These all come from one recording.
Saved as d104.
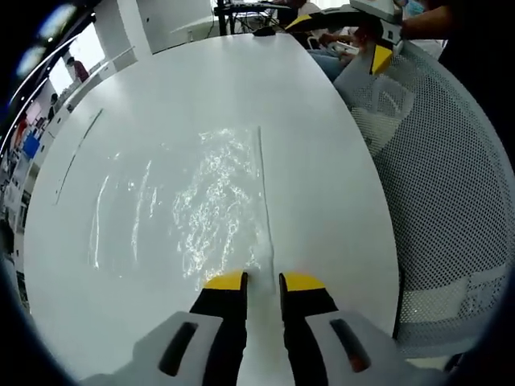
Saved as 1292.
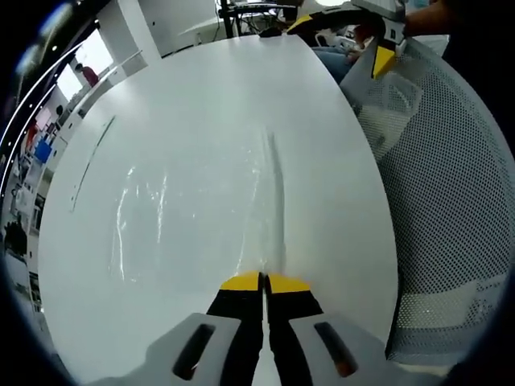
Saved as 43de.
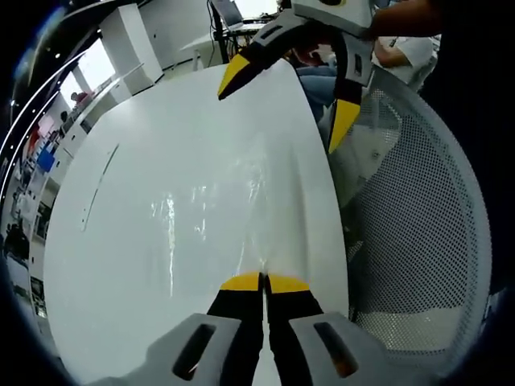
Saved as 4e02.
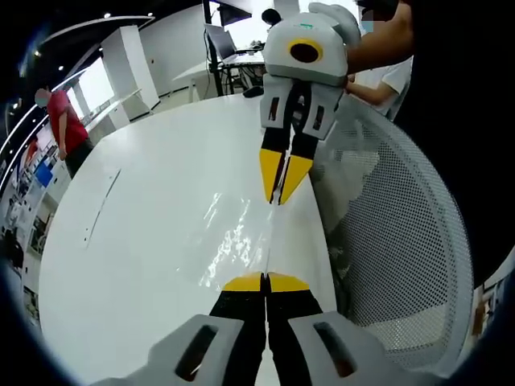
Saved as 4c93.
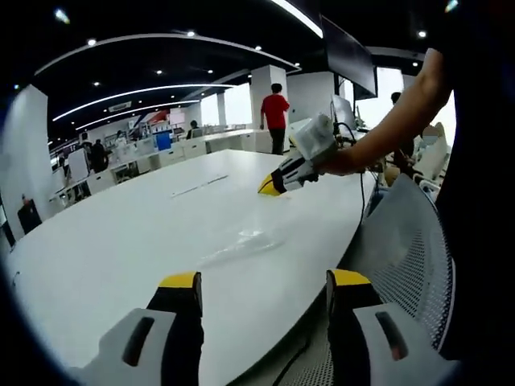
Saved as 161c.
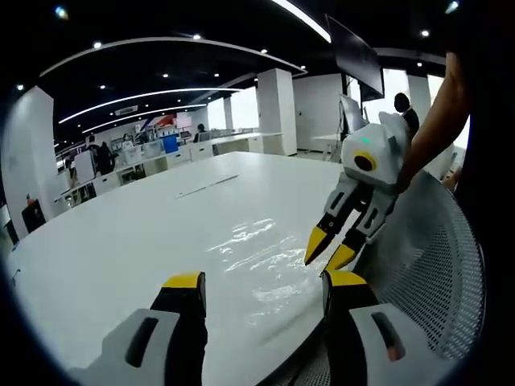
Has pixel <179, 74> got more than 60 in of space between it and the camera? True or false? True.
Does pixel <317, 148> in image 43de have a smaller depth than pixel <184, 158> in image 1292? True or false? False.
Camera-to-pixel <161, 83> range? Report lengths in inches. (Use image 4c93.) 158 in.
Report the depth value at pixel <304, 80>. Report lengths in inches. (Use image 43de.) 23 in.
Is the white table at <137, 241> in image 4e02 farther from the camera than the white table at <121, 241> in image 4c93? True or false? False.
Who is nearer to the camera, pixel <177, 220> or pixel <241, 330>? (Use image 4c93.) Pixel <241, 330>.
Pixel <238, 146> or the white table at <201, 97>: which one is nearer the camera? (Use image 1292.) Pixel <238, 146>.
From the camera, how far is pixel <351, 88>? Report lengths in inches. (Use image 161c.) 124 in.
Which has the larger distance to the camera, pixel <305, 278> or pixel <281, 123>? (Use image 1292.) Pixel <281, 123>.
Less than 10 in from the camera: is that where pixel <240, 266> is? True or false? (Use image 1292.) True.
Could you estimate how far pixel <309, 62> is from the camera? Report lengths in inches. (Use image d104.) 12 in.
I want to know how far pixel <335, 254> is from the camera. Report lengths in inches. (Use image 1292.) 6 in.
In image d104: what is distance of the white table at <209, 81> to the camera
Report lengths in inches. 10 in.
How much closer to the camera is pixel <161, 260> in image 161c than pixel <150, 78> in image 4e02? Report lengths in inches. 102 in.
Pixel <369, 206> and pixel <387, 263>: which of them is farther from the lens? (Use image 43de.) Pixel <369, 206>.
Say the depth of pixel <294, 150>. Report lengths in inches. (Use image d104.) 7 in.
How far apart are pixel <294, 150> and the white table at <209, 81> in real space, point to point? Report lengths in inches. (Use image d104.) 9 in.
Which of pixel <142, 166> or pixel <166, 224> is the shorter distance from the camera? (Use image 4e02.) Pixel <166, 224>.
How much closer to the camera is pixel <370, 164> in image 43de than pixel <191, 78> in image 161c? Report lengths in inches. 156 in.
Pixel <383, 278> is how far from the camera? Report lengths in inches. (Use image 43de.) 6 in.
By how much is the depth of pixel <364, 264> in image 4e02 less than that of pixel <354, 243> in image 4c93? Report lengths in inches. 5 in.
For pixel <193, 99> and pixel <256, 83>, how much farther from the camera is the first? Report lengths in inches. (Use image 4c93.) 57 in.
